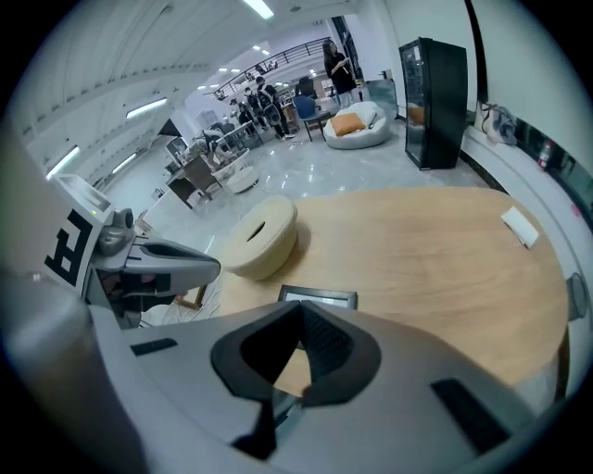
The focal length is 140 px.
(1) what is distance of the surface at (336,205) to the camera
(Unit: m) Round it.
Solution: 0.4
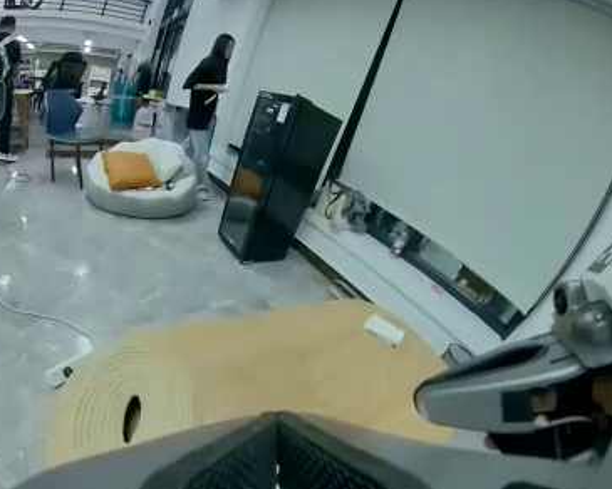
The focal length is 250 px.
(2) what is distance of the surface at (207,330) to the camera
(Unit: m) Round it.
Solution: 0.5
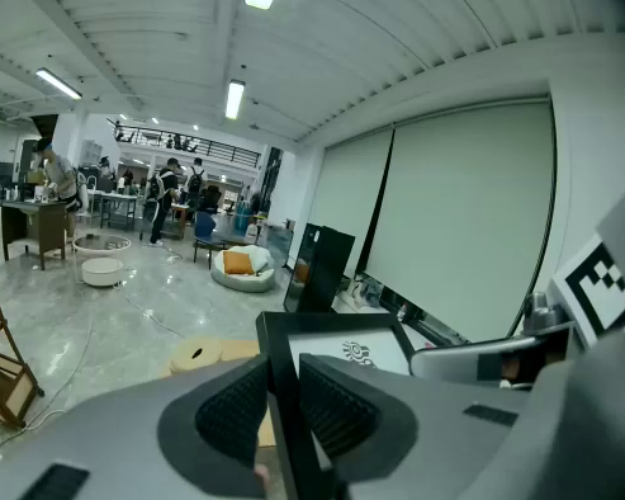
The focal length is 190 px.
(3) what is distance of the surface at (265,237) to the camera
(Unit: m) Round it.
Solution: 3.7
